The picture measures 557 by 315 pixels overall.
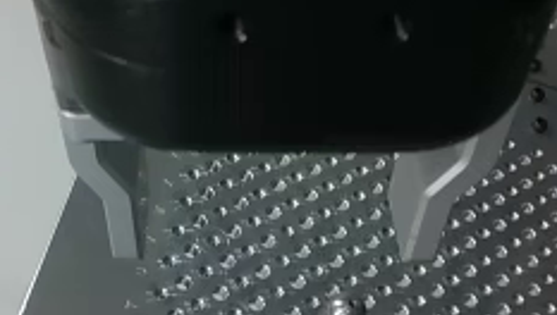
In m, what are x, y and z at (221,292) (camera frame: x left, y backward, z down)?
(0.030, -0.380, 0.072)

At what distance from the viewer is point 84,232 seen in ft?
1.231

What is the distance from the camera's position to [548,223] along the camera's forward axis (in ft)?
1.558

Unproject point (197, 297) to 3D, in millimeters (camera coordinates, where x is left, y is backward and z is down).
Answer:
(42, -372, 73)

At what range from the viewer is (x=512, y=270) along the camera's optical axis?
44.7cm

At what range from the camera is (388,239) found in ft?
1.412

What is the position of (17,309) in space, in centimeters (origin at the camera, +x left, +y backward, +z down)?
(12.7, -34.3, 7.4)

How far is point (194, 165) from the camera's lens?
0.422 meters

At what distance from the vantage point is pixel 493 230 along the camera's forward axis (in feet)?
1.503

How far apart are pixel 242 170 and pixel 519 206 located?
18.2 cm

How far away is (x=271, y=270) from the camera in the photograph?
1.294ft

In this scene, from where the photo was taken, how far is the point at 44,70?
1.445 ft

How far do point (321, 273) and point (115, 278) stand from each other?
115 millimetres

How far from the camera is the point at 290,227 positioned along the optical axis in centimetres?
41.6

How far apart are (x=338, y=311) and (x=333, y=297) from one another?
0.622ft
